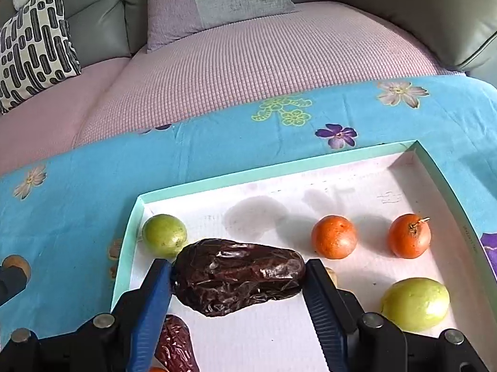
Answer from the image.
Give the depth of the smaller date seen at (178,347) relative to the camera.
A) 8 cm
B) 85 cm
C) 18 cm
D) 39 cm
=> C)
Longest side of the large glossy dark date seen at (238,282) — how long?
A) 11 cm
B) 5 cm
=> B)
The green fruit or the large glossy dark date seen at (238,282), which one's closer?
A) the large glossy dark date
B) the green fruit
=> A)
